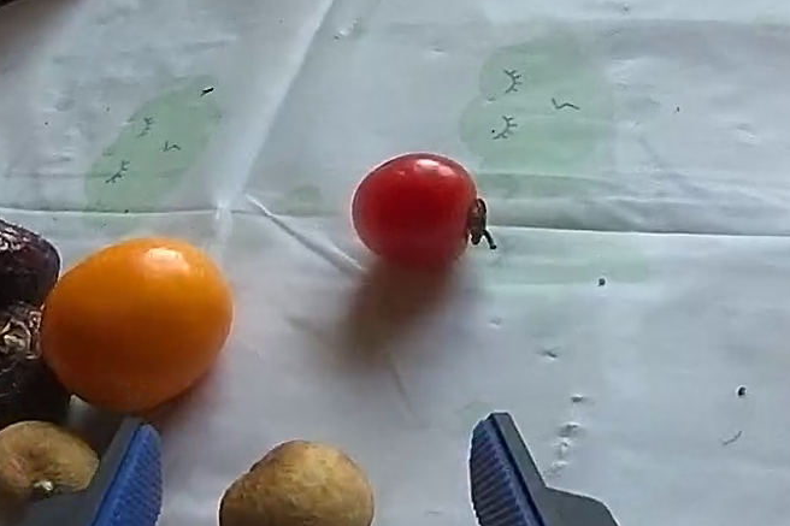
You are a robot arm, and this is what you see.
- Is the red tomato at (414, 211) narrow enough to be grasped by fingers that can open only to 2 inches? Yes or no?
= Yes
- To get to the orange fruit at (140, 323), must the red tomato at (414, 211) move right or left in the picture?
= left
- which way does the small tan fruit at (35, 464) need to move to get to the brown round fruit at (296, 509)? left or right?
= right
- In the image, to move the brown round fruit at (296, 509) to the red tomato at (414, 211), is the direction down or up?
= up
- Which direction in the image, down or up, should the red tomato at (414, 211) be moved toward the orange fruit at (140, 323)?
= down
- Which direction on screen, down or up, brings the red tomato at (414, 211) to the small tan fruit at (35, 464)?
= down
